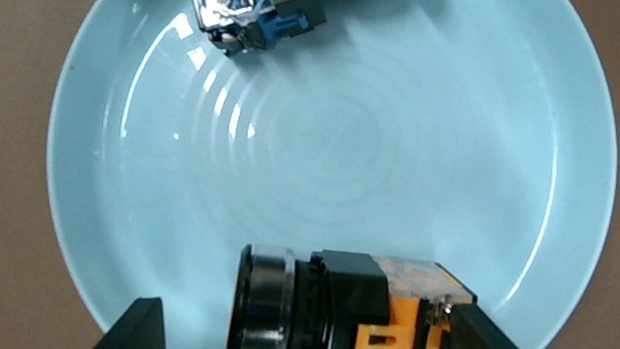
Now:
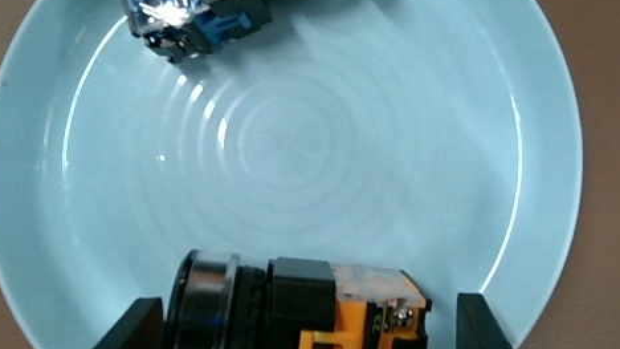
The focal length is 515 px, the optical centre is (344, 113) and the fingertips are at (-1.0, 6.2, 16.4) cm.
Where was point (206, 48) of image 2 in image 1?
[261, 44]
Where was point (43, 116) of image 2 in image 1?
[104, 99]
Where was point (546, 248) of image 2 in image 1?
[575, 257]
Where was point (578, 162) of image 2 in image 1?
[612, 179]
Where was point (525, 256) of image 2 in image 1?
[554, 263]
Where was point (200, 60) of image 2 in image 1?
[254, 55]
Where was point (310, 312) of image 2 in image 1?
[366, 307]
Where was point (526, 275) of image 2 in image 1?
[555, 282]
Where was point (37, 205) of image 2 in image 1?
[96, 184]
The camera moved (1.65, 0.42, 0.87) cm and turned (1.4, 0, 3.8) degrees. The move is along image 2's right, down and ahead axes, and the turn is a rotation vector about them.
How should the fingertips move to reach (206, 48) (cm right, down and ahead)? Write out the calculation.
Match in image 1: (261, 44)
Lens distortion: small
With the camera's turn undone = (261, 44) rotated by (-1.4, 0, -3.8) degrees = (257, 62)
Parallax in x = 257 - 206 = 51 px
Pixels from centre = 257 - 344 = -87 px
Depth = (focal length * move right - pixels from centre * move ahead) / parallax = (515 * 1.65 - (-87) * 0.87) / 51 = (849.75 - (-75.69)) / 51 = 925.44 / 51 = 18.1 cm
Right of the camera = (x - centre x) * depth / focal length = (206 - 344) * 18.1 / 515 = -4.9 cm
Down from the camera = (y - centre y) * depth / focal length = (48 - 113) * 18.1 / 515 = -2.3 cm
Offset = (right, down, depth) - fingertips = (-4.9, -2.3, 18.1) - (-1.0, 6.2, 16.4) = (-3.9, -8.5, 1.7) cm
Between the fingers? no
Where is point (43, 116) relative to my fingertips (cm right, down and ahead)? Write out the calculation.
Match in image 1: (104, 99)
Lens distortion: small
With the camera's turn undone = (104, 99) rotated by (-1.4, 0, -3.8) degrees = (104, 128)
Parallax in x = 104 - 43 = 61 px
Pixels from centre = 104 - 344 = -240 px
Depth = (focal length * move right - pixels from centre * move ahead) / parallax = (515 * 1.65 - (-240) * 0.87) / 61 = (849.75 - (-208.8)) / 61 = 1058.55 / 61 = 17.4 cm
Right of the camera = (x - centre x) * depth / focal length = (43 - 344) * 17.4 / 515 = -10.2 cm
Down from the camera = (y - centre y) * depth / focal length = (116 - 113) * 17.4 / 515 = 0.1 cm
Offset = (right, down, depth) - fingertips = (-10.2, 0.1, 17.4) - (-1.0, 6.2, 16.4) = (-9.2, -6.1, 1.0) cm
Between the fingers? no
